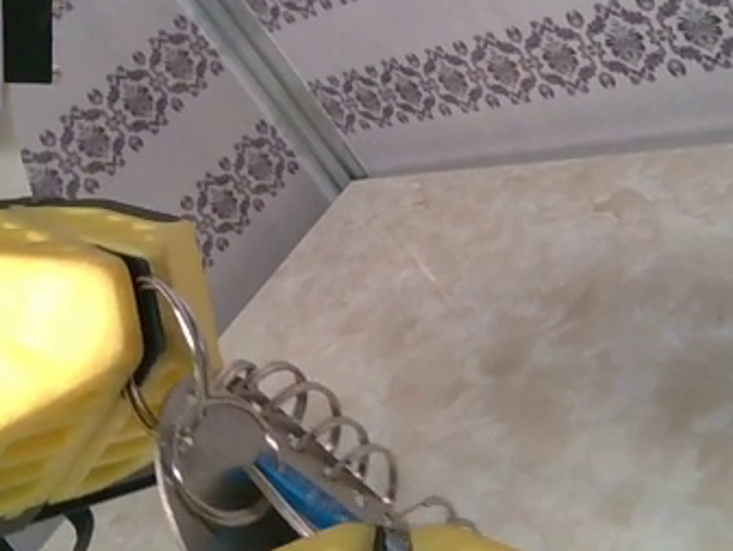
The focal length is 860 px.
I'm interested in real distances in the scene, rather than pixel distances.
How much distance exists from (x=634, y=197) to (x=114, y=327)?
523 millimetres

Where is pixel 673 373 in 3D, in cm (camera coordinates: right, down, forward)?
(16.4, 5.2, 45.5)

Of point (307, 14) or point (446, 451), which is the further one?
point (307, 14)

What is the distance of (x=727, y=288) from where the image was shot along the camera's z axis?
0.476m

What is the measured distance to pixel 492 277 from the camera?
621mm

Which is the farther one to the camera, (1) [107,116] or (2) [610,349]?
(1) [107,116]

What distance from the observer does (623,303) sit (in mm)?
519

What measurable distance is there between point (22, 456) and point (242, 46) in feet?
2.563

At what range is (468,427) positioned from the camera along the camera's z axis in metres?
0.519

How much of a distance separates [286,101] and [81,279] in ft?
2.619

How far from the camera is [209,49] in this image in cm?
86.1

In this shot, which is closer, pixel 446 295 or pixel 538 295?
pixel 538 295

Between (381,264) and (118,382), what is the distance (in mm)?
615

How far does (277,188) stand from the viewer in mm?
915

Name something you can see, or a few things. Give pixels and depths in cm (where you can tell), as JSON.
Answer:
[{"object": "keyring", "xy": [190, 366]}, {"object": "key", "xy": [307, 486], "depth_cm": 12.8}]

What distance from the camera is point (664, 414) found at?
43.9 centimetres

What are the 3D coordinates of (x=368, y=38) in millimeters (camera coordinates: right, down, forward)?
(2, -217, 776)

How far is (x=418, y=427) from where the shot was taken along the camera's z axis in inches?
21.53
